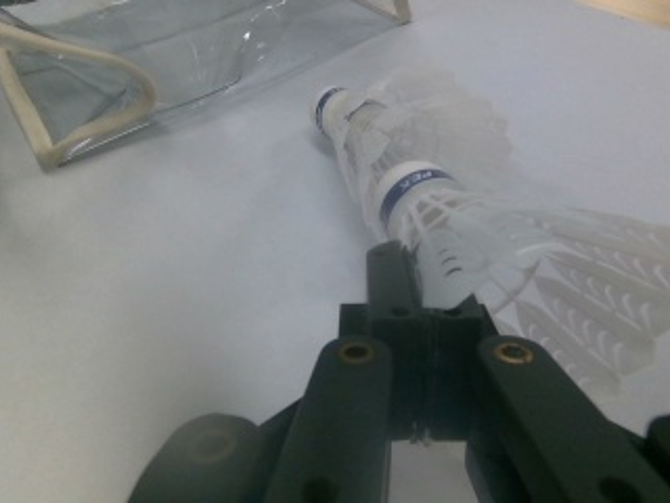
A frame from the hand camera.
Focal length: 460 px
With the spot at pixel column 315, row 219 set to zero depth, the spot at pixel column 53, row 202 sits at 0.032 m.
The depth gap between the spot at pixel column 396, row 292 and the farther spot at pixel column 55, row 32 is 0.291 m.
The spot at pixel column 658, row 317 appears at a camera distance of 0.129 m.
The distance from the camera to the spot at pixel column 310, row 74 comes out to 0.284 m.
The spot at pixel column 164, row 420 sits 0.153 m from the camera.
